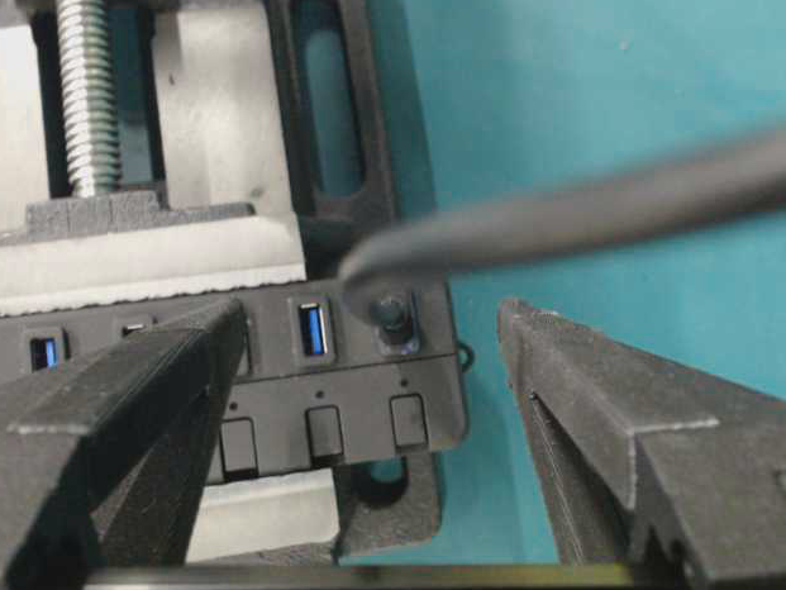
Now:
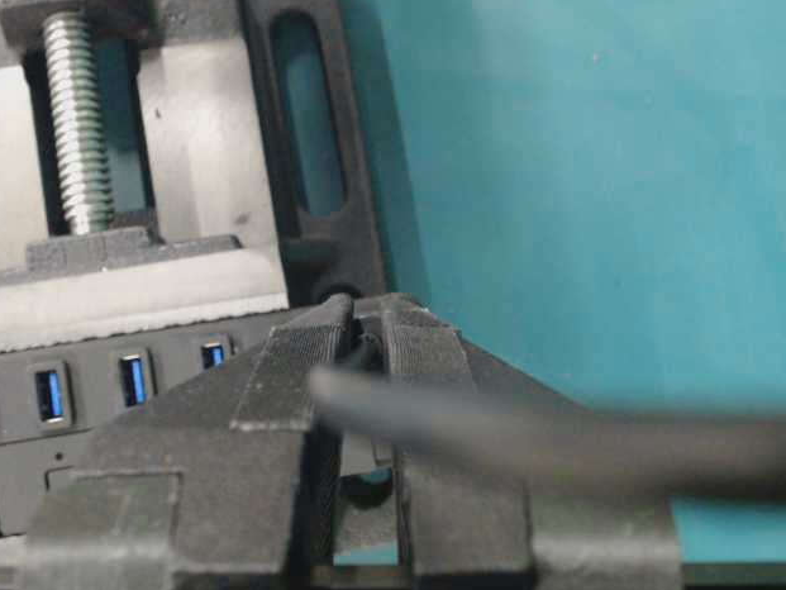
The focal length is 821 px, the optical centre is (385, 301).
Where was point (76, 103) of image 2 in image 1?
[86, 60]
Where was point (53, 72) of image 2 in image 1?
[63, 29]
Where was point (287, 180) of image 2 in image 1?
[304, 157]
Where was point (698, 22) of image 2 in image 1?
[729, 15]
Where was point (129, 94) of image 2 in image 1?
[141, 64]
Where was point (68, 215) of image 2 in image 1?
[73, 178]
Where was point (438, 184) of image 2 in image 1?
[460, 169]
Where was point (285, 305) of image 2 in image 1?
[302, 277]
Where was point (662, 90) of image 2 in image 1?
[692, 82]
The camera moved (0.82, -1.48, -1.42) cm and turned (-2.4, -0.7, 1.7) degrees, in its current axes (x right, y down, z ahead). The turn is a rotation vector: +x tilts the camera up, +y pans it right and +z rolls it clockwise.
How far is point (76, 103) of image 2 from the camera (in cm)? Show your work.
Match in image 1: (86, 60)
Lens distortion: small
Corrected for the turn = (86, 60) rotated by (2.4, 0.7, -1.7) degrees = (86, 32)
Disparity in y = 32 - 103 = -71 px
Pixels from centre = 32 - 301 = -269 px
Depth = (focal length * move down - pixels from centre * move ahead) / disparity = (821 * (-1.48) - (-269) * (-1.42)) / (-71) = (-1215.08 - 381.98) / (-71) = -1597.06 / (-71) = 22.5 cm
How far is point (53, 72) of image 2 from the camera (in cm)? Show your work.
Match in image 1: (63, 29)
Lens distortion: small
Corrected for the turn = (63, 29) rotated by (2.4, 0.7, -1.7) degrees = (61, 1)
Disparity in y = 1 - 72 = -71 px
Pixels from centre = 1 - 301 = -300 px
Depth = (focal length * move down - pixels from centre * move ahead) / disparity = (821 * (-1.48) - (-300) * (-1.42)) / (-71) = (-1215.08 - 426) / (-71) = -1641.08 / (-71) = 23.1 cm
